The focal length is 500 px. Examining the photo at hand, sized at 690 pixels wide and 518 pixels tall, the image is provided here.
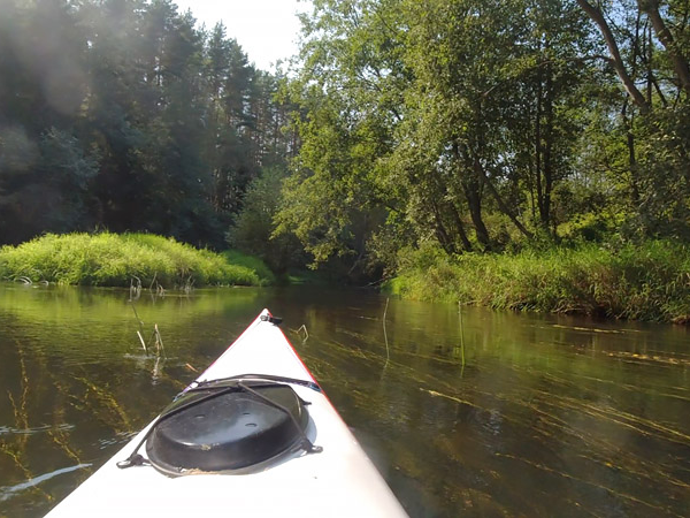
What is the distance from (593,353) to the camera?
18.8 feet

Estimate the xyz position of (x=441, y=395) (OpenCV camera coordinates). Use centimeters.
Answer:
(74, 105, 386)

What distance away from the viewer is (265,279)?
27174mm

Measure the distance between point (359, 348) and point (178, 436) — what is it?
434 cm

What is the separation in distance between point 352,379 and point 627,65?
1234 centimetres

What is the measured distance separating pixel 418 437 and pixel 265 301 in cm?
1055

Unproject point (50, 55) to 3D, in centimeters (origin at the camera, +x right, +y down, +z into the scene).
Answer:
(-1440, -991, 2490)

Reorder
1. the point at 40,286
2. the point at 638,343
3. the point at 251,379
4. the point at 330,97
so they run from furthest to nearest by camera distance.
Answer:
the point at 330,97, the point at 40,286, the point at 638,343, the point at 251,379

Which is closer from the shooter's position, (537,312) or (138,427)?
(138,427)

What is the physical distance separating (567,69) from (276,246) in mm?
20909

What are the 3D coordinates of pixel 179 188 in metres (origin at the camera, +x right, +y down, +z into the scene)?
(-10.85, -4.65, 33.39)

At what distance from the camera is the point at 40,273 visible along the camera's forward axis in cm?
1443

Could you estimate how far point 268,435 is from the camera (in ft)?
5.31

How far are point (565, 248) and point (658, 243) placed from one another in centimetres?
278

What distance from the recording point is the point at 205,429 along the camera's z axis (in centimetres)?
162

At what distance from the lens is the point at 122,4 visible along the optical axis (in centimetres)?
3373

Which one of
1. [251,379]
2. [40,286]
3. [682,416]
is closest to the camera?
[251,379]

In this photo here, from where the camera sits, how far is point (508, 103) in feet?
44.4

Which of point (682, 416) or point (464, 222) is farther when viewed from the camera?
point (464, 222)

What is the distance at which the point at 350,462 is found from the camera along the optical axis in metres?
1.64

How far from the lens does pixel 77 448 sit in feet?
8.40

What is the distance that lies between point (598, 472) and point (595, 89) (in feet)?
41.4

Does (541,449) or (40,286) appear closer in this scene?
(541,449)
